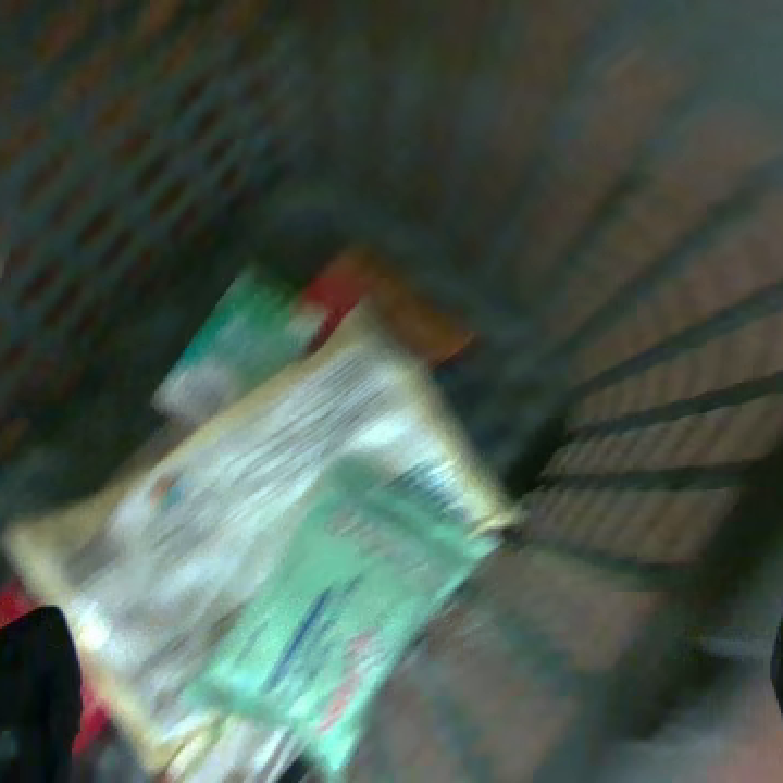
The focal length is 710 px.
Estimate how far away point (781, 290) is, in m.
0.225
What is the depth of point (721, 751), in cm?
14.8
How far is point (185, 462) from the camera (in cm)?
33.2
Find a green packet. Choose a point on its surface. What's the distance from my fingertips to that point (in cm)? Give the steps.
Where the fingertips would meet: at (424, 643), depth ≈ 9.5 cm
Green packet: at (377, 564), depth ≈ 33.2 cm
Ahead = object depth - fingertip depth = 33.2 - 9.5 = 23.7 cm
Right of the fingertips ≈ -2.4 cm
Down from the fingertips ≈ 4.7 cm
Straight-line distance = sqrt(ahead^2 + right^2 + down^2) = sqrt(23.7^2 + (-2.4)^2 + 4.7^2) = 24.3 cm
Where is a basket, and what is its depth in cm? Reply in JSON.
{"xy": [653, 177], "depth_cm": 25.0}
